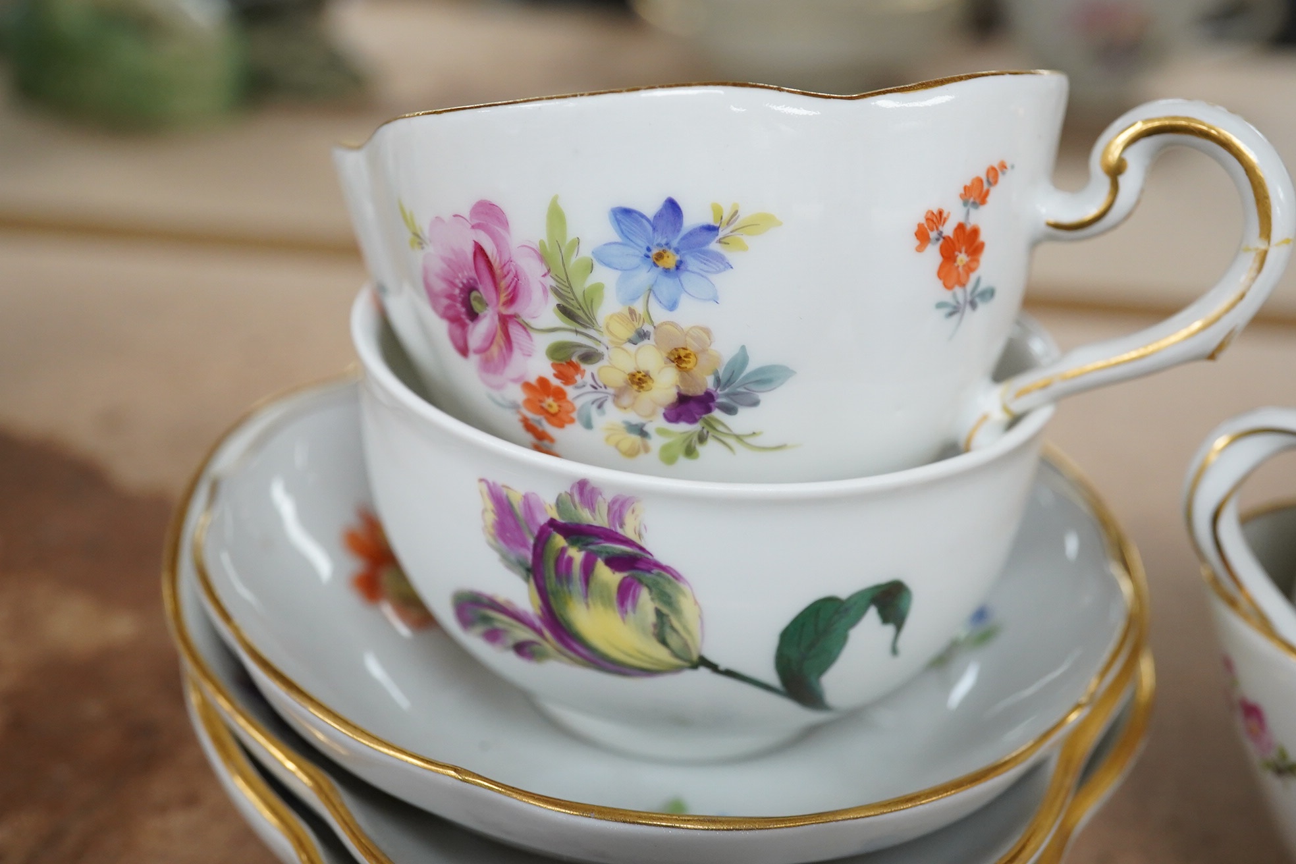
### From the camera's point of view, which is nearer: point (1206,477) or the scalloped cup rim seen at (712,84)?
scalloped cup rim seen at (712,84)

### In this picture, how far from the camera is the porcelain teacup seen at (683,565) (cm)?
20.7

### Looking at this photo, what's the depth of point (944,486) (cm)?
20.7

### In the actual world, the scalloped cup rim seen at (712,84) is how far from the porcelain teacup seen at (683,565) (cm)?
6.2

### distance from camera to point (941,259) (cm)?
20.6

